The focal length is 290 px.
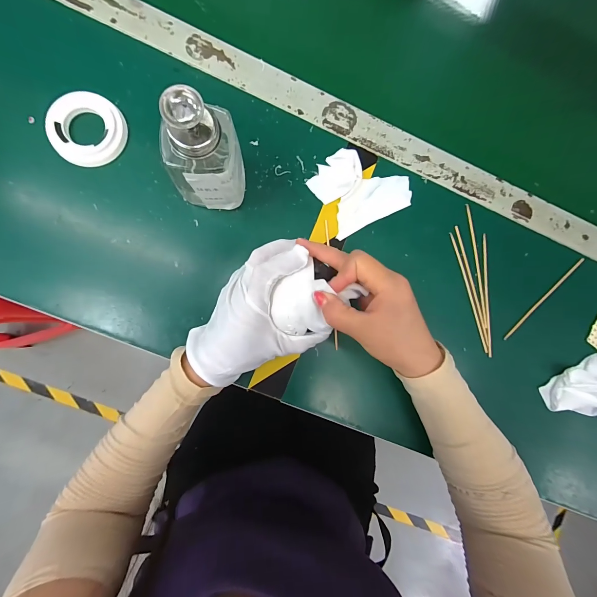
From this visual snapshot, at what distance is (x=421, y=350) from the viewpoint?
0.720 ft

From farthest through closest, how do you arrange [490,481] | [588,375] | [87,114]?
[588,375] > [87,114] > [490,481]

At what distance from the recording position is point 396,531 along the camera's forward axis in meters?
1.129

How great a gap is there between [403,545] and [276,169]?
4.650 ft

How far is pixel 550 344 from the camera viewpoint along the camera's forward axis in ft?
1.163

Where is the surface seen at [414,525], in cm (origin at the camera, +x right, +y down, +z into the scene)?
(45.7, 89.4, 112.3)

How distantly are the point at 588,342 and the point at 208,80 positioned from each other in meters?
0.553

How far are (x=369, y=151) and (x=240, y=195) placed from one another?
0.159m

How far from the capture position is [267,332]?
0.247 meters

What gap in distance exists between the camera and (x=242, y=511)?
1.086 ft

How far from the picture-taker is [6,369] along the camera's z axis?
98.3 centimetres

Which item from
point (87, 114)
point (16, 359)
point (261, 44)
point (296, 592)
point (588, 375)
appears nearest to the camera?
point (296, 592)

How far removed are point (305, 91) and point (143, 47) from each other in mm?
177

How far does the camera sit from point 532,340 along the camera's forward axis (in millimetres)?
358

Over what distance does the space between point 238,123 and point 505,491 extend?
437 millimetres

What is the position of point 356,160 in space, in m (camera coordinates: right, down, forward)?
(0.063, -0.150, 0.311)

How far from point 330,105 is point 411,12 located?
84.1 cm

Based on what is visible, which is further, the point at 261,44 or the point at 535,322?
the point at 261,44

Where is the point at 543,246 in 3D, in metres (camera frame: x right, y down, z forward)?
(0.298, -0.063, 0.347)

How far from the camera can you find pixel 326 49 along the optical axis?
0.873m

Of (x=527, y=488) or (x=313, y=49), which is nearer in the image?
(x=527, y=488)

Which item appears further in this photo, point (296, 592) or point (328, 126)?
point (328, 126)

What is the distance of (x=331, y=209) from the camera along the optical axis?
0.319 meters
